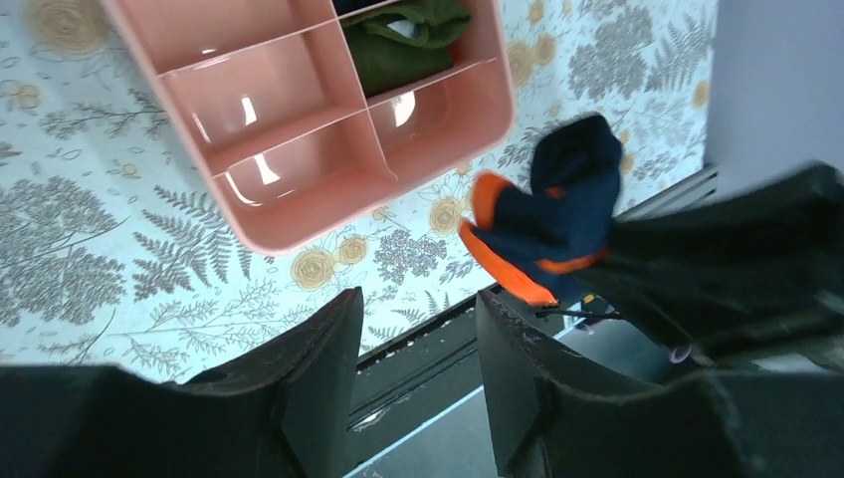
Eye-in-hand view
What is the Euclidean distance from the gripper fingertips to the olive-green garment located at <396, 59>?
1) 0.473 m
2) 0.231 m
2) 0.231 m
Is the pink tray located at <309, 151> found on the right side of the jaws from the camera's view?
1) Yes
2) No
2) No
How far forward is the pink tray located at <309, 151>, measured from the fingertips along where the gripper points?
1) 0.206 m
2) 0.135 m
1) 0.206 m
